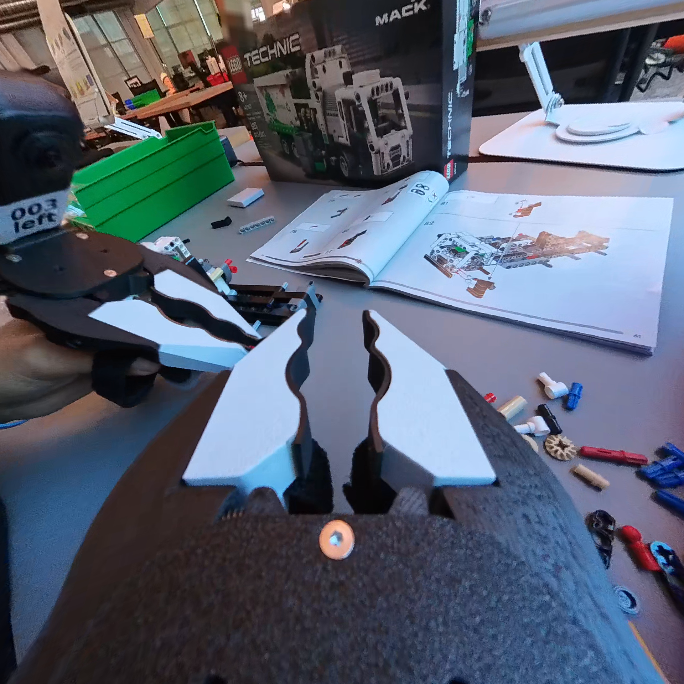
Can you tell how far the lego box seen at (351, 92) is from the camera? Use m. Reply in plain English.
Answer:
Looking through the camera, the lego box seen at (351, 92) is about 0.34 meters away.
I'd like the distance from the camera to the open instruction booklet seen at (481, 259). Use m. Reply in plain English.
Answer:
The depth of the open instruction booklet seen at (481, 259) is 0.25 meters.
Estimate the distance that separates the lego box seen at (351, 92) and the green bin seen at (155, 181). Use m. Reply in plain English.
Answer:
A straight line from the lego box seen at (351, 92) to the green bin seen at (155, 181) would be 0.38 meters long.
